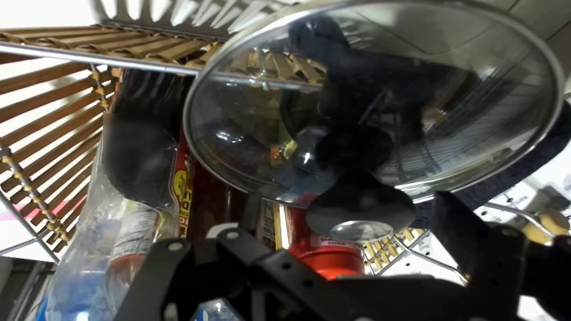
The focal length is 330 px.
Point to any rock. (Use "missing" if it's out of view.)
missing
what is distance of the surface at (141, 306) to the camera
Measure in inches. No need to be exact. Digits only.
3
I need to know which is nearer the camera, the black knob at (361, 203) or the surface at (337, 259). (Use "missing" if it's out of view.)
black knob at (361, 203)
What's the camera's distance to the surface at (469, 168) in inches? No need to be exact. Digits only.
8
